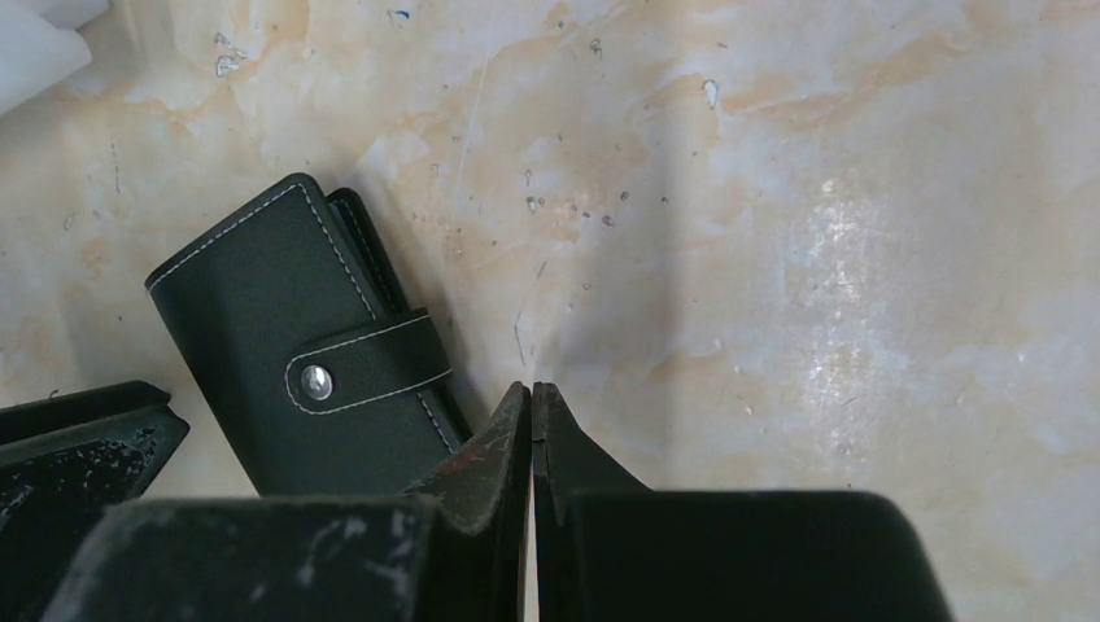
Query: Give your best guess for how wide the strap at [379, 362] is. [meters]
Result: About 0.020 meters, judging by the image.
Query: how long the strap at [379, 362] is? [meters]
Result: Looks like 0.045 meters.
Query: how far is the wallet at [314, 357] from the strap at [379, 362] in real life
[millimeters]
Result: About 19 millimeters, straight-line.
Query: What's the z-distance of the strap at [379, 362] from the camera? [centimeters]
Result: Roughly 14.8 centimeters.
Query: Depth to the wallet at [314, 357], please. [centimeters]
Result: 15.1 centimeters from the camera.
